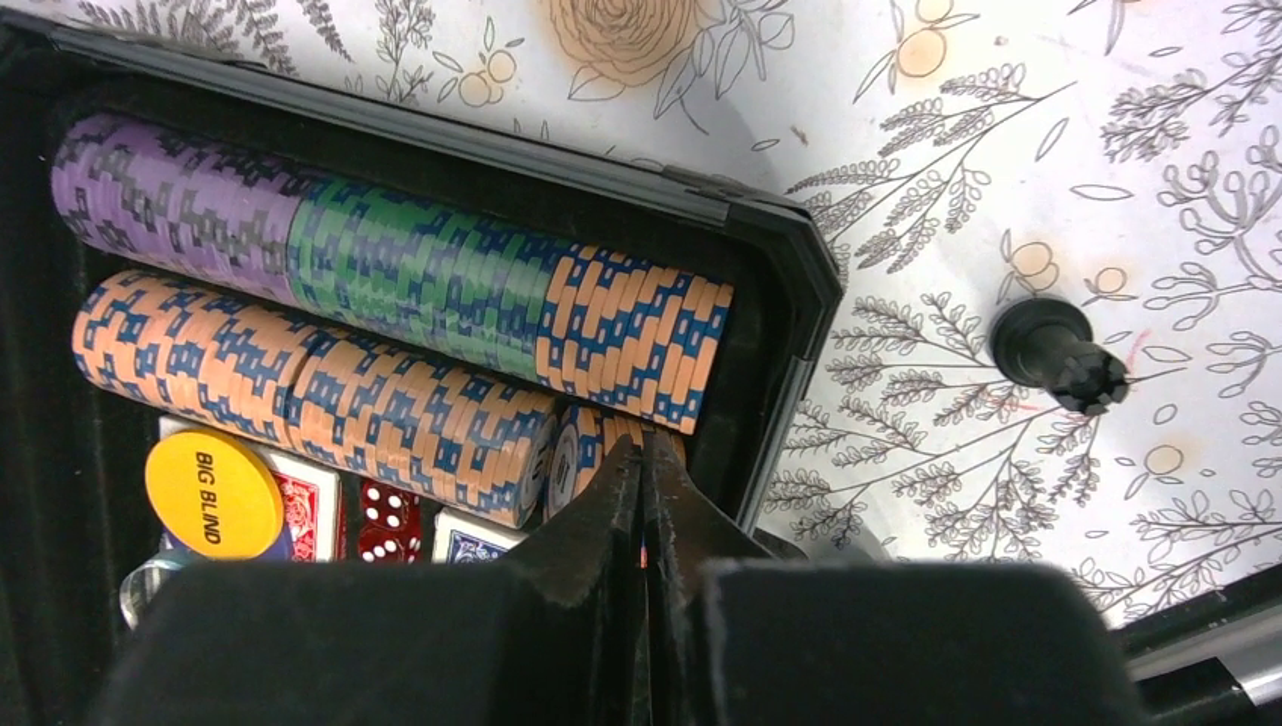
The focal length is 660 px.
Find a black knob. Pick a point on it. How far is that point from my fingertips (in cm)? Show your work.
Where the fingertips would meet: pixel (643, 451), depth ≈ 14.9 cm
Black knob: pixel (1059, 356), depth ≈ 14.9 cm
Ahead = object depth - fingertip depth = 14.9 - 14.9 = 0.0 cm
Right of the fingertips ≈ 9.6 cm
Down from the fingertips ≈ -2.2 cm
Total distance = √(ahead² + right² + down²) = √(0.0² + 9.6² + (-2.2)²) = 9.8 cm
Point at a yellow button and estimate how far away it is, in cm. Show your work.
Position in the image: (212, 487)
Edges: (159, 440), (268, 549)
Size in pixels = √((268 - 159)² + (549 - 440)²) = 154 px
Actual size ≈ 4.8 cm
Depth = focal length × actual size / size in pixels = 660 × 4.8 / 154 = 20.6 cm
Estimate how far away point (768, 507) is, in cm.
20.9
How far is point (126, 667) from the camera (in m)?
0.031
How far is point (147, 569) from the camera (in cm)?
22.5
